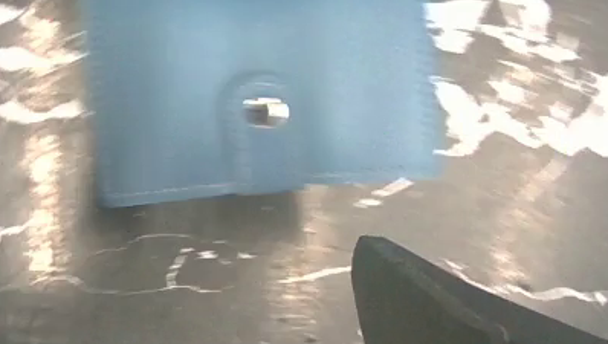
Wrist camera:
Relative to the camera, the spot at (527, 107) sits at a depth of 24.6 centimetres.
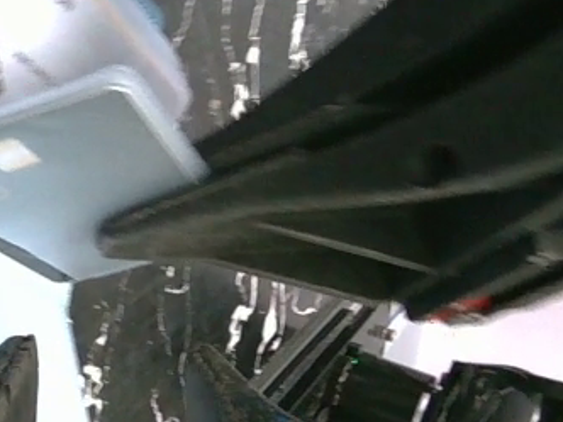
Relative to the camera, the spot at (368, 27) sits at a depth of 16.1 centimetres.
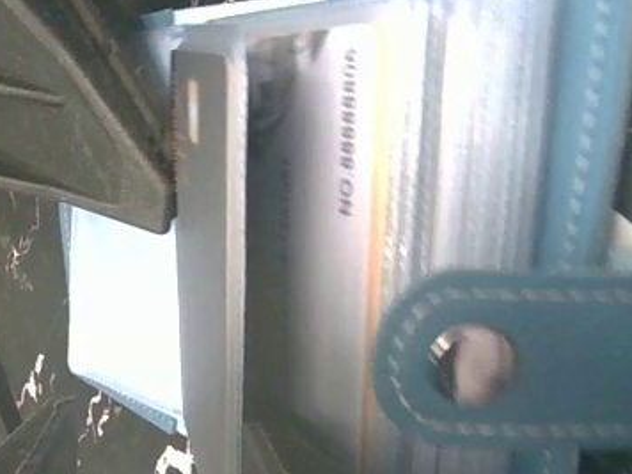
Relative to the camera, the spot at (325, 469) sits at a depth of 10.1 centimetres.
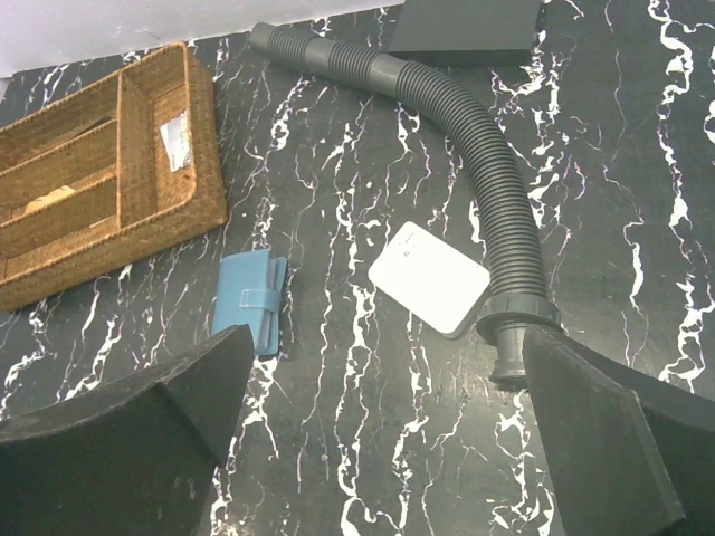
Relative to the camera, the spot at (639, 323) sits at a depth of 38.4 centimetres.
